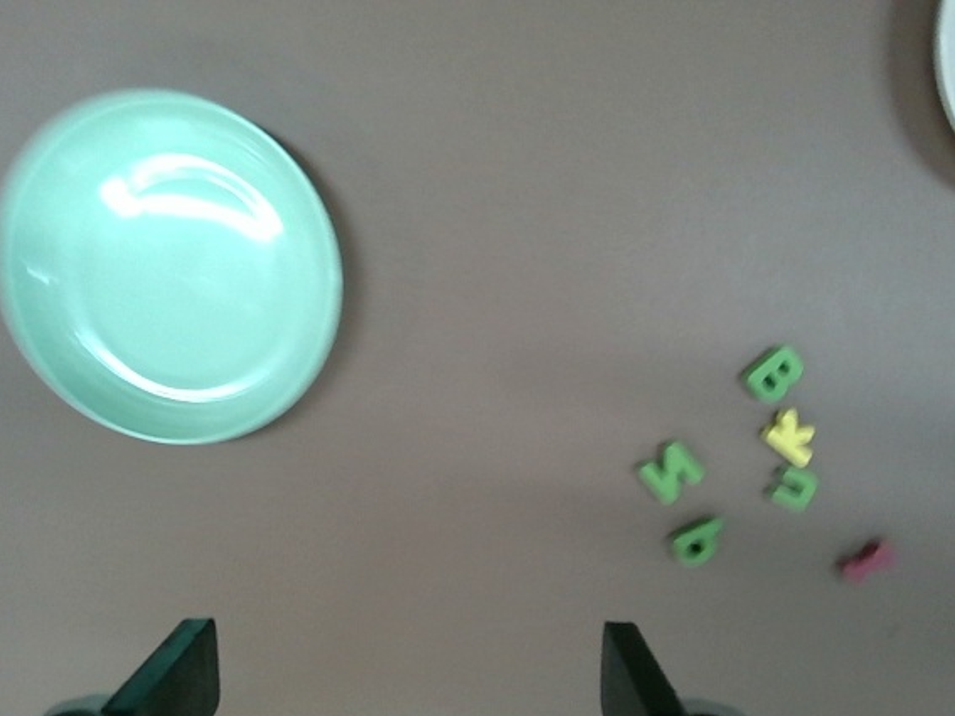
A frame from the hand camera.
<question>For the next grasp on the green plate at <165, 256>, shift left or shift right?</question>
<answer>left</answer>
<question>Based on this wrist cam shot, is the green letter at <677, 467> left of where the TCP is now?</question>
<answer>No</answer>
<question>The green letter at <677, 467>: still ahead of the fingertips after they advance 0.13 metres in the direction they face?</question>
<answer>Yes</answer>
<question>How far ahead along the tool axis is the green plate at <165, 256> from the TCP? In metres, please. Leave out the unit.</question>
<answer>0.241</answer>
